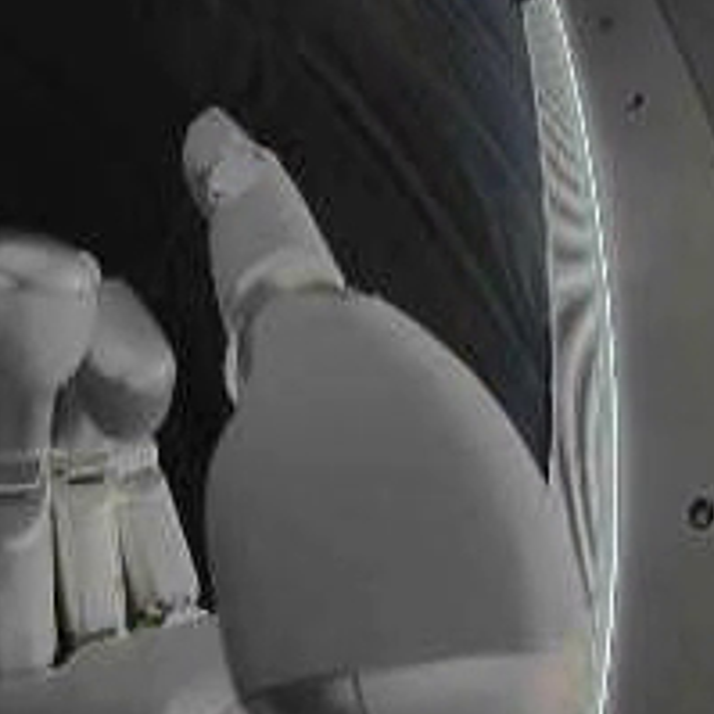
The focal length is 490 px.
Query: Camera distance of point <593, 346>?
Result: 6.4 feet.
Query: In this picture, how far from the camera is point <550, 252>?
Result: 6.8 feet.
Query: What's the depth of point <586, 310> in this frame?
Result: 6.6 feet.
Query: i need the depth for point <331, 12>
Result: 3.7 feet.
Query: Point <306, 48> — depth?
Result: 3.3 feet.
